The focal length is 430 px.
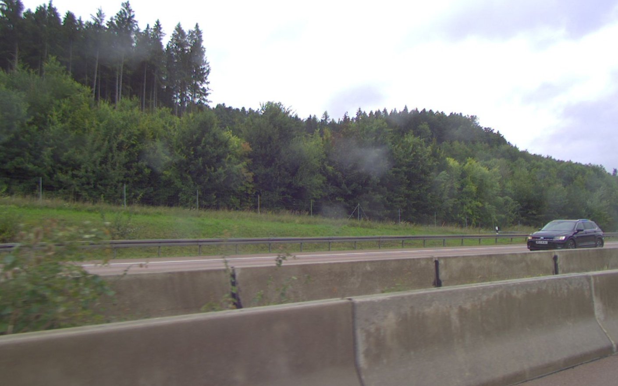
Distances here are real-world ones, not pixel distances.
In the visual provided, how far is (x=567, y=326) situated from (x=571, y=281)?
52 cm

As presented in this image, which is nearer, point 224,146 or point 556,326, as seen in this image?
point 556,326

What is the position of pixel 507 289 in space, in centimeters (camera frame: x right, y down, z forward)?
(194, 91, 432)

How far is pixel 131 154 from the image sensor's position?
32979 mm

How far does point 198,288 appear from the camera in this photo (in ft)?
15.5

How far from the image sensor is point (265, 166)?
127 feet

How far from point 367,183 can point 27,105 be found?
1180 inches

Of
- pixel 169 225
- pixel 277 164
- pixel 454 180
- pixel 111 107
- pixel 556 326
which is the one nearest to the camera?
pixel 556 326

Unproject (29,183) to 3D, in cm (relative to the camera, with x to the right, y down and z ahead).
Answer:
(-1963, -62, 2921)

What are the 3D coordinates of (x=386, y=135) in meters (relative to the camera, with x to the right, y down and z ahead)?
(7.73, -5.59, 44.22)

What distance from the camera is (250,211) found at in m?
33.3

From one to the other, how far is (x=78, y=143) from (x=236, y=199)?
13.9m

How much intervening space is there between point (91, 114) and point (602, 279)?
34768mm

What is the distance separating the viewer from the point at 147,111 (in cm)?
3685

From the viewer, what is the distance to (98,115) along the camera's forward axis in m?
33.6

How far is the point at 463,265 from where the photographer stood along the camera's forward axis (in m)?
7.41

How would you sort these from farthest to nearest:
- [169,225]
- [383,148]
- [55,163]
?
[383,148] > [55,163] > [169,225]

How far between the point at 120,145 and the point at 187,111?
6281mm

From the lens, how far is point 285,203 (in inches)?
1627

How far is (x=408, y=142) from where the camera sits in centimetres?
5006

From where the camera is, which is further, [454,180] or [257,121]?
[454,180]

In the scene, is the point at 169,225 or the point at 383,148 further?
the point at 383,148

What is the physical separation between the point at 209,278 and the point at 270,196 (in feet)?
111
